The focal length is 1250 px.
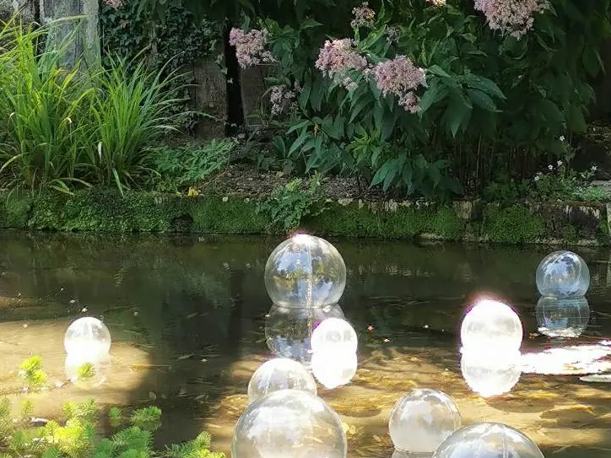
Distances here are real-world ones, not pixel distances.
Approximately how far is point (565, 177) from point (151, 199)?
272 centimetres

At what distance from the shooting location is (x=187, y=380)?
15.5 ft

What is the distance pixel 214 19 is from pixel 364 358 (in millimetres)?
3045

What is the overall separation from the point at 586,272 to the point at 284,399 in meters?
2.82

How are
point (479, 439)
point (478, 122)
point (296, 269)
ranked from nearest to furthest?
point (479, 439)
point (296, 269)
point (478, 122)

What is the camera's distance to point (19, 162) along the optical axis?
8672mm

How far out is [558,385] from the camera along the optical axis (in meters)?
4.50

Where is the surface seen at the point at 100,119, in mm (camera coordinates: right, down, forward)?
(-1375, -738, 8524)

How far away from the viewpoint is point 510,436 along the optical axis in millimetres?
3004

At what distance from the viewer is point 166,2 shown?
6.86 metres

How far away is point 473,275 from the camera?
6.65m

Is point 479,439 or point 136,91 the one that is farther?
point 136,91

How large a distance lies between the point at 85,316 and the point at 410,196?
2.75 meters

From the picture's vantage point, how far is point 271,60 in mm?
7813

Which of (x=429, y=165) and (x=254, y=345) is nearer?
(x=254, y=345)

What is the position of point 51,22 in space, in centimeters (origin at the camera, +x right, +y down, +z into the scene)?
(-187, -152, 934)

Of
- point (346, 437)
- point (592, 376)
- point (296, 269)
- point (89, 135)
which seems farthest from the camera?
point (89, 135)

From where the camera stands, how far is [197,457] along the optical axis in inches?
140

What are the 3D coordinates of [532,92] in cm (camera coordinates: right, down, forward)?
(131, -79, 718)

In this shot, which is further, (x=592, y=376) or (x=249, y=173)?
(x=249, y=173)

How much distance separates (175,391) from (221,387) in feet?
0.55

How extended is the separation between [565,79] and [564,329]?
2.24 meters

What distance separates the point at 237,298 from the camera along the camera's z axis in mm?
6209
